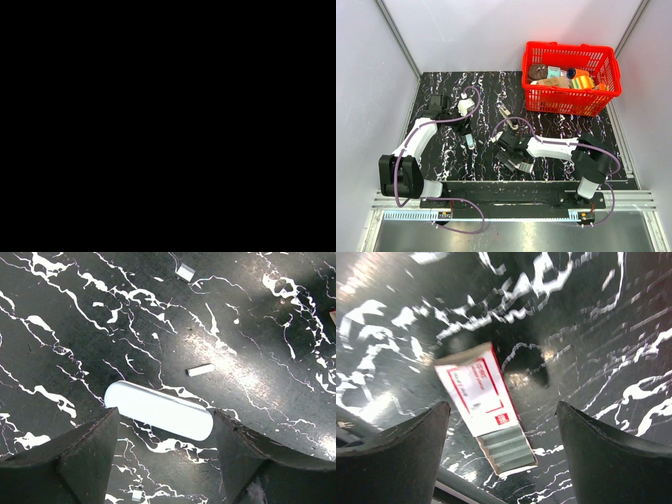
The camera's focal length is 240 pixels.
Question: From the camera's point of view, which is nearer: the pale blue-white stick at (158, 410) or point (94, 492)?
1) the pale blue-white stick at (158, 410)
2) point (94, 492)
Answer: 2

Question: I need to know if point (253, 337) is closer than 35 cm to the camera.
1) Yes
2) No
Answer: 1

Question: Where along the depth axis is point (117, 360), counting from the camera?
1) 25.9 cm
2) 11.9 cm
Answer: 1

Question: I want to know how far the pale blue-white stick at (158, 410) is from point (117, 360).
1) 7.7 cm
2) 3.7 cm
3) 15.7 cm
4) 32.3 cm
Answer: 1

